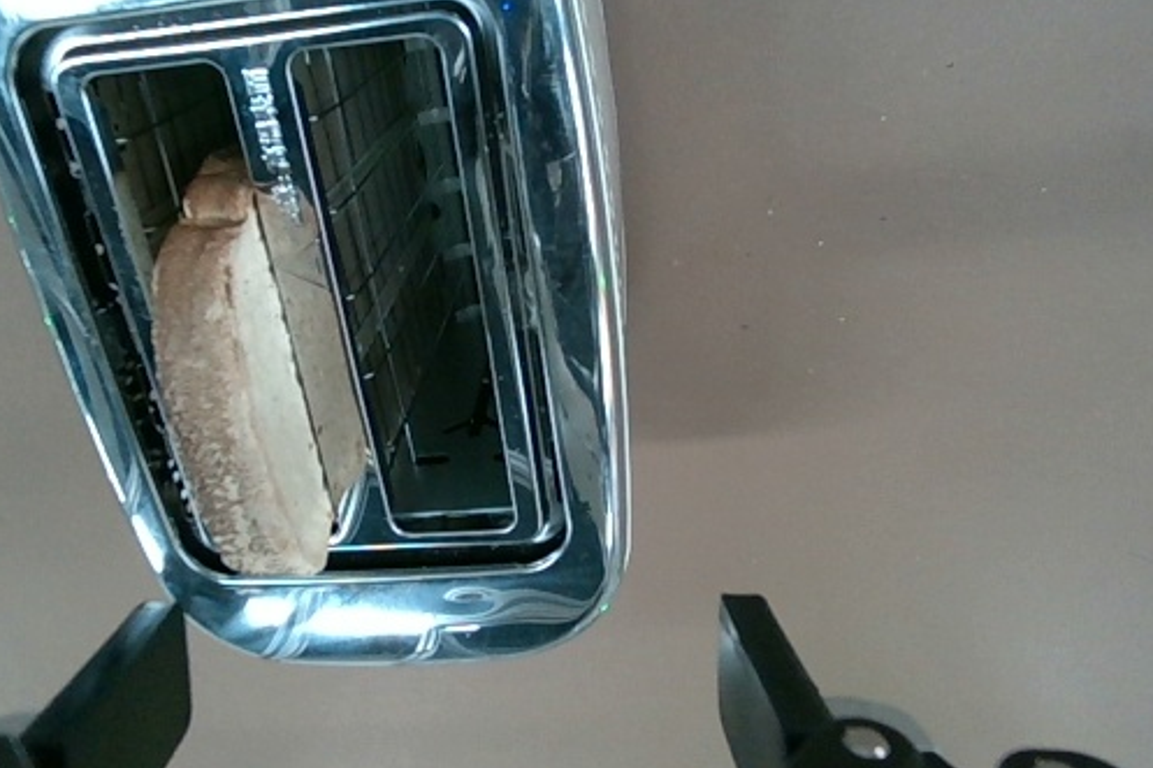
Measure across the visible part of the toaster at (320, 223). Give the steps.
Real size ~ 15.6 cm
Endpoints: (25, 264), (616, 183)
Size in pixels = sqrt((616 - 25)**2 + (264 - 183)**2) = 597 px
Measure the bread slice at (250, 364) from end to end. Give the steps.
Real size ~ 10.5 cm
Endpoints: (205, 163), (299, 575)
Size in pixels = sqrt((299 - 205)**2 + (575 - 163)**2) = 423 px
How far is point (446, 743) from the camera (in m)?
0.567
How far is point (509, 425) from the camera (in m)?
0.241
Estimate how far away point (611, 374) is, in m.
0.237
